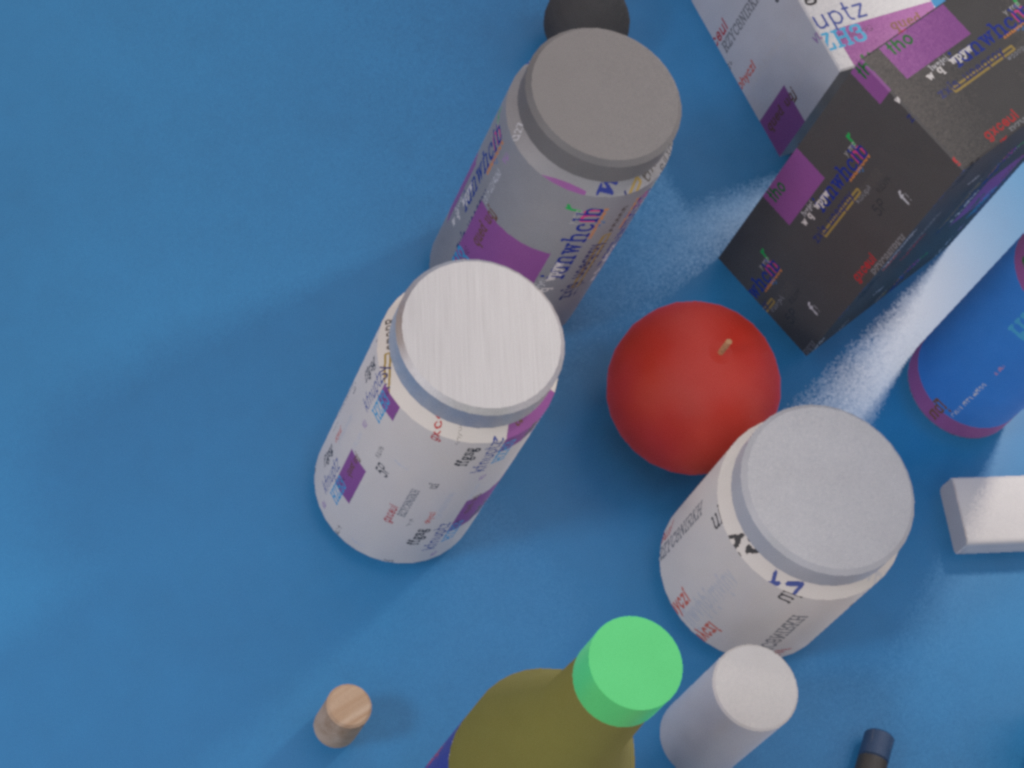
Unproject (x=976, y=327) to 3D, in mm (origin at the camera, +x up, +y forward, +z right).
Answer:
(24, 1002, 198)

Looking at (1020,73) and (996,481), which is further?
(996,481)

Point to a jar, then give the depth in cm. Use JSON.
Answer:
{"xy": [787, 530], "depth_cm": 90.4}

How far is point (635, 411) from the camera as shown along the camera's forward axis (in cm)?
97.2

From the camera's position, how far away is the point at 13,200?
3.239 ft

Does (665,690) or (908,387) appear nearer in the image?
(665,690)

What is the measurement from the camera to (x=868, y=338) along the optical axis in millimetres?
1073

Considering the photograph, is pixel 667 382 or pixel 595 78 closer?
pixel 595 78

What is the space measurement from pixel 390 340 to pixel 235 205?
191mm

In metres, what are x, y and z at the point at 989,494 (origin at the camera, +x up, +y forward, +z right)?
(-0.049, 1.037, 0.211)

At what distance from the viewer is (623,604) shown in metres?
0.981

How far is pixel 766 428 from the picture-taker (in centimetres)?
92.2

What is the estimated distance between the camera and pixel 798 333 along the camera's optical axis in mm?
1054

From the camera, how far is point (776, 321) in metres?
1.061

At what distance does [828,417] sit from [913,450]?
13.4 centimetres

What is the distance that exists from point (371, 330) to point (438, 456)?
153mm

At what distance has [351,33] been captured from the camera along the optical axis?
3.510 ft

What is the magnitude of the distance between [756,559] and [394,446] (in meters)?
0.152
